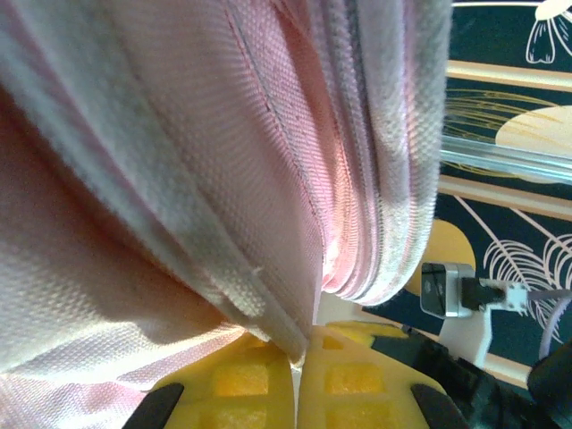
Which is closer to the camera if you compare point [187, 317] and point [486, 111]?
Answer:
point [187, 317]
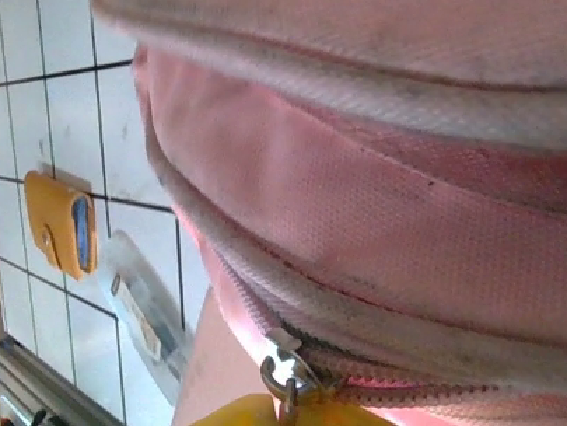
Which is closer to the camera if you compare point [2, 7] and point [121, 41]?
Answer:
point [121, 41]
